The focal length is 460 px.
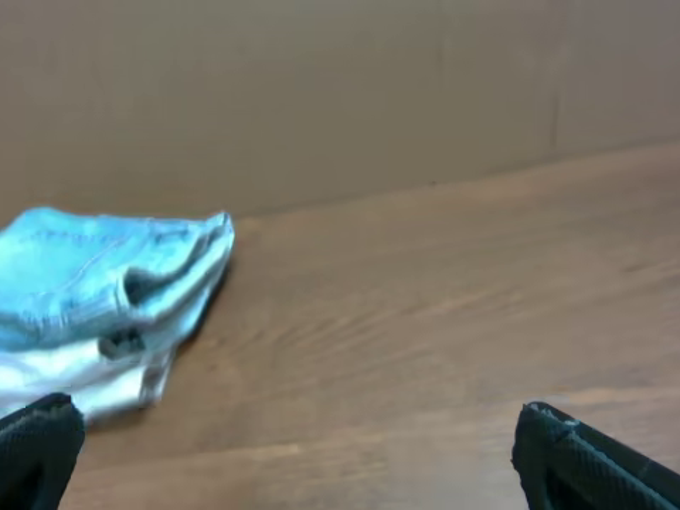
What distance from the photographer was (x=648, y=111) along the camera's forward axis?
2.056ft

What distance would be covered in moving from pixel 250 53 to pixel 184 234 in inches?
9.80

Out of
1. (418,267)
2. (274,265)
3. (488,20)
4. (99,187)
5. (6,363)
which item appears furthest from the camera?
(99,187)

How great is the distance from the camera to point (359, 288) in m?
0.443

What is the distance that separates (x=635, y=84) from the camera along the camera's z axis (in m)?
0.608

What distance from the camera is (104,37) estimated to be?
511 mm

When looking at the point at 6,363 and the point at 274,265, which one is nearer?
the point at 6,363

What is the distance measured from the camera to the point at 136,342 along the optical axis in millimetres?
344

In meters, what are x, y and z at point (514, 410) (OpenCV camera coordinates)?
(0.110, 0.098, 0.300)

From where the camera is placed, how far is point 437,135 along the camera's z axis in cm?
60.8

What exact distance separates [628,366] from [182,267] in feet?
1.131

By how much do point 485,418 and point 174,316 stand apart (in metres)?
0.248

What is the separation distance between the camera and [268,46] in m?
0.535

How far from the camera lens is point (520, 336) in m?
0.357

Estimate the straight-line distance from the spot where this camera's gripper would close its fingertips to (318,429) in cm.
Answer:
22.5

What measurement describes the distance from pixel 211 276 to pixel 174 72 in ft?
0.895

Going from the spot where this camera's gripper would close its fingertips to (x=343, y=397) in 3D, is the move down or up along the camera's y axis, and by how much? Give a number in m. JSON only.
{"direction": "down", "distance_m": 0.067}

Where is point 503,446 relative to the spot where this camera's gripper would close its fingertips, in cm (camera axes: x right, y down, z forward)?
(10.5, 7.9, 18.3)

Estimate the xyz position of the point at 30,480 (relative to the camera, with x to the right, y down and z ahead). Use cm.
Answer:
(-5.5, 4.0, 7.6)

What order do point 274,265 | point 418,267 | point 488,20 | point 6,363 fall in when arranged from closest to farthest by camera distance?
point 6,363 → point 418,267 → point 274,265 → point 488,20

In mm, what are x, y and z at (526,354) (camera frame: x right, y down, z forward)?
(132, 71, 340)

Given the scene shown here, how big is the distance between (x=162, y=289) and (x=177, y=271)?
0.089 feet

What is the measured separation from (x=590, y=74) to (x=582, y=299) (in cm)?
35.3

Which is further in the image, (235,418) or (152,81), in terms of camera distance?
(152,81)

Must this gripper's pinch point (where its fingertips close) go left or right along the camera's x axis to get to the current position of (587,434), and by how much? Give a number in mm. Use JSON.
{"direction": "right", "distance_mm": 51}

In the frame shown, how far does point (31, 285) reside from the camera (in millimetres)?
382

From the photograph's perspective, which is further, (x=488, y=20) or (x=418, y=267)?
(x=488, y=20)
